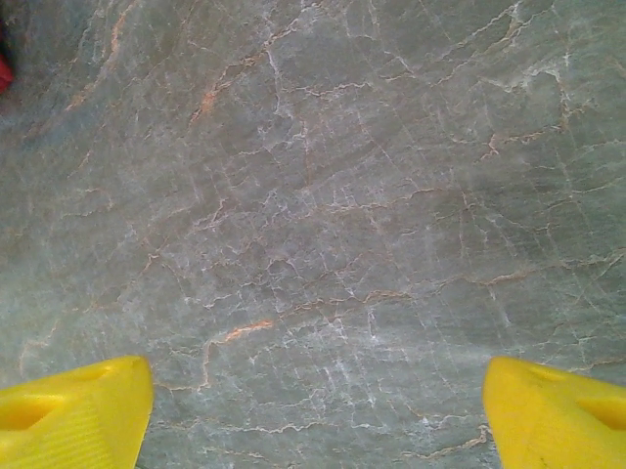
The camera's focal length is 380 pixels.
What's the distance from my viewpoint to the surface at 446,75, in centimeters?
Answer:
19.2
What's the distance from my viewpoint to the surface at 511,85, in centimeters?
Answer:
17.9
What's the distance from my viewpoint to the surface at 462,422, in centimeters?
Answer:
22.4
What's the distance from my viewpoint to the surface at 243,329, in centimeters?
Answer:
29.9
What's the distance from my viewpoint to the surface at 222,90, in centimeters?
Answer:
26.4
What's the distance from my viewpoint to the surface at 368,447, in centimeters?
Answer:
26.1
